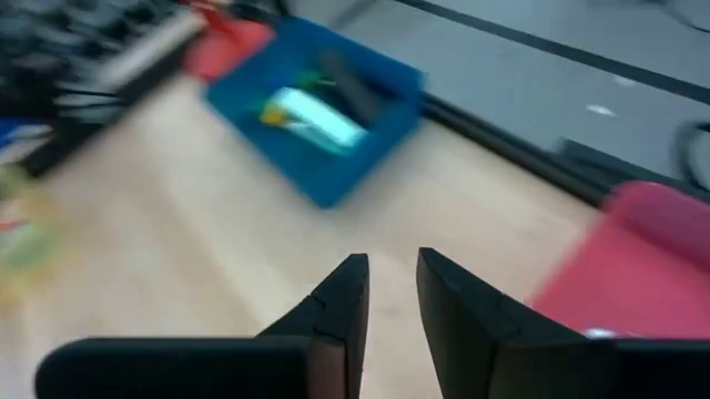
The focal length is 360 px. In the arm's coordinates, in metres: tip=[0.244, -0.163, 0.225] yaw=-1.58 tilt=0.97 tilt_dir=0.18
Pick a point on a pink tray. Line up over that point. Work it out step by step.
Pink tray: pixel (629, 286)
Where the gripper would land: (444, 373)
Error right in the picture: about 0.154 m
Error up in the picture: about 0.056 m
Picture right, in the arm's axes = (cos(yaw), sin(yaw)) = (cos(-1.58), sin(-1.58)) = (-0.009, -1.000)
Picture up, in the arm's axes = (-sin(yaw), cos(yaw)) = (1.000, -0.009)
Move = error right * picture right + error up * picture up = 0.154 * (-0.009, -1.000) + 0.056 * (1.000, -0.009) = (0.055, -0.155) m
New position = tip + move = (0.244, -0.163) + (0.055, -0.155) = (0.299, -0.318) m
Distance to move = sqrt(0.055^2 + (-0.155)^2) = 0.164 m
Lined up already (within 0.02 m)? 0.164 >= 0.02, so no
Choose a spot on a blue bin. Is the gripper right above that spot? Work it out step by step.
Blue bin: pixel (300, 159)
Where the gripper would land: (444, 373)
Error right in the picture: about -0.148 m
Error up in the picture: about 0.255 m
Picture right, in the arm's axes = (cos(yaw), sin(yaw)) = (cos(-1.58), sin(-1.58)) = (-0.009, -1.000)
Picture up, in the arm's axes = (-sin(yaw), cos(yaw)) = (1.000, -0.009)
Move = error right * picture right + error up * picture up = -0.148 * (-0.009, -1.000) + 0.255 * (1.000, -0.009) = (0.256, 0.146) m
New position = tip + move = (0.244, -0.163) + (0.256, 0.146) = (0.500, -0.017) m
Distance to move = sqrt(0.256^2 + 0.146^2) = 0.295 m
Lined up (within 0.02 m)? 0.295 >= 0.02, so no
